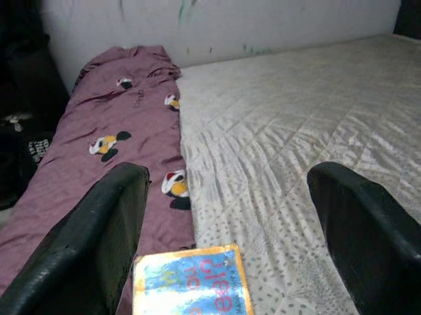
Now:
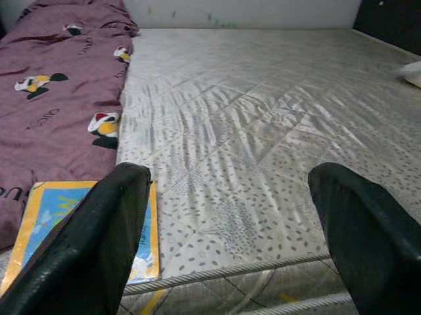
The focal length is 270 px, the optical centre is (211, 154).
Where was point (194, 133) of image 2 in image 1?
[258, 183]
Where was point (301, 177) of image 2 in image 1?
hidden
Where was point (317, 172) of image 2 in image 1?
on the gripper
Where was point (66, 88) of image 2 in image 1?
[132, 147]
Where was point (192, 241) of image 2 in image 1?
[283, 306]
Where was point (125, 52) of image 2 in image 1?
[174, 99]
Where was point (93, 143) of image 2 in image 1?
[171, 206]
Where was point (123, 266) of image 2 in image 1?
on the gripper
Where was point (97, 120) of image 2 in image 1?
[167, 180]
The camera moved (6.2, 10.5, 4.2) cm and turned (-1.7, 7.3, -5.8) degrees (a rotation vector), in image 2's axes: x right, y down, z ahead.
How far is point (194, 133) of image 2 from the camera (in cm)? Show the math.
Same point in image 1: (258, 183)
Lens distortion: small
Corrected for the turn = (258, 183) rotated by (1.7, -7.3, 5.8) degrees = (220, 177)
Parallax in y = 177 − 133 = 44 px
Pixels from centre = 177 − 154 = 23 px
Depth = (focal length × move down − pixels from centre × move ahead) / parallax = (270 × 10.5 − 23 × 4.2) / 44 = (2835 − 96.6) / 44 = 2738.4 / 44 = 62.2 cm
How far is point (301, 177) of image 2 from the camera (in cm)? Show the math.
Same point in image 1: hidden, so can't triangulate
Estimated depth ≈ 51.8 cm
